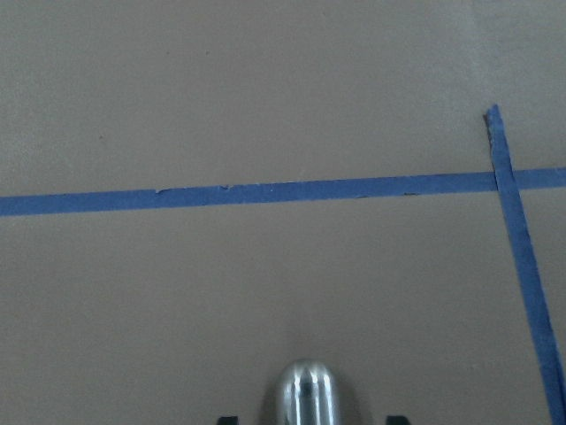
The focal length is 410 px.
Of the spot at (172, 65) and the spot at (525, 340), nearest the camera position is the spot at (525, 340).
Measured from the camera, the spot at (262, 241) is 7 inches away.
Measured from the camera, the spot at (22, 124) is 8 inches away.
